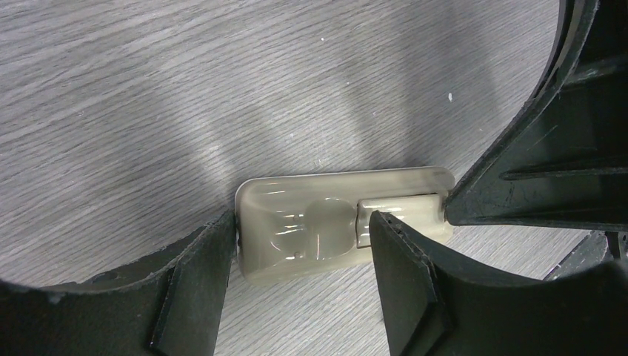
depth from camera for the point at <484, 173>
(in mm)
around 154 mm
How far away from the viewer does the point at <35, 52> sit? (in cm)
around 11.5 cm
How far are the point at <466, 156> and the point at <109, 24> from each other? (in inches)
around 8.4 in
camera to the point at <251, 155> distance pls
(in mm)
around 154 mm
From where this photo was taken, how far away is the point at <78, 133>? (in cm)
around 12.3 cm
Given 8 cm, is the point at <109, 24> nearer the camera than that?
no
